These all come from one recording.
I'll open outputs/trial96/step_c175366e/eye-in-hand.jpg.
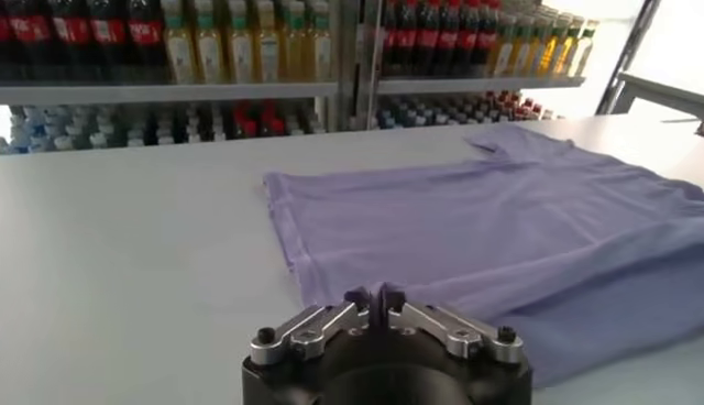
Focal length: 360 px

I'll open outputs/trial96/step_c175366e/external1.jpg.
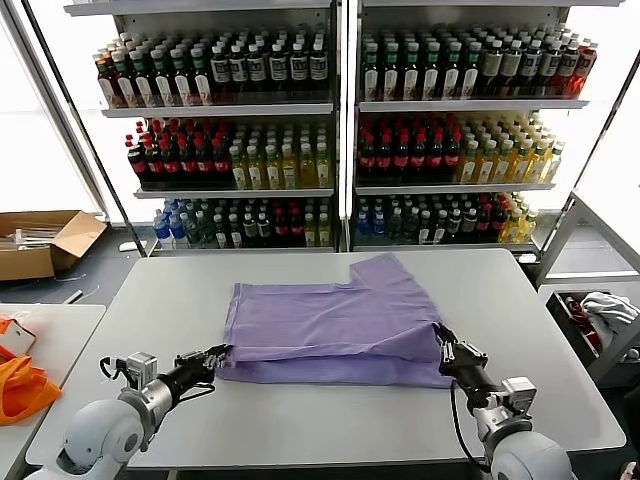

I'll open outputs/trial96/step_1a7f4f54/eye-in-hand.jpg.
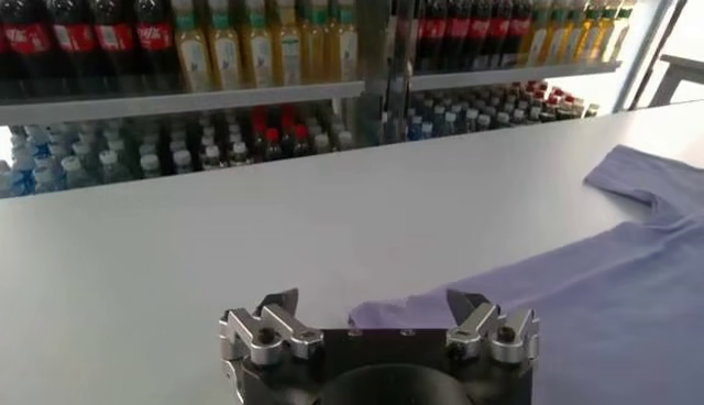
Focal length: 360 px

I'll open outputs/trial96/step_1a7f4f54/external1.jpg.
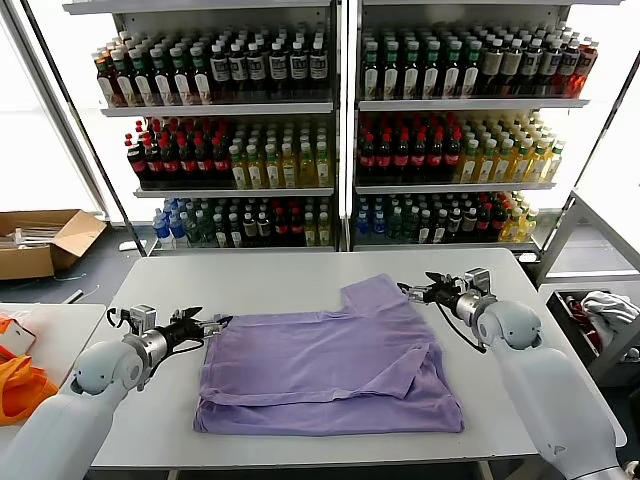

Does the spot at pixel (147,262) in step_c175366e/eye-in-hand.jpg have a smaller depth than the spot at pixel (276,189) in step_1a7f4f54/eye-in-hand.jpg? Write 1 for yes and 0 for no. 1
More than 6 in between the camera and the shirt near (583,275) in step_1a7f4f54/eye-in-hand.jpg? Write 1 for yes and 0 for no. 1
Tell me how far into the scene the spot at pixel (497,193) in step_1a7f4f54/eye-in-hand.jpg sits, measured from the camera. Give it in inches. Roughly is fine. Approx. 16 in
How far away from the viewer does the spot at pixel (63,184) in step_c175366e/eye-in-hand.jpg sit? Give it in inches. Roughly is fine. Approx. 15 in
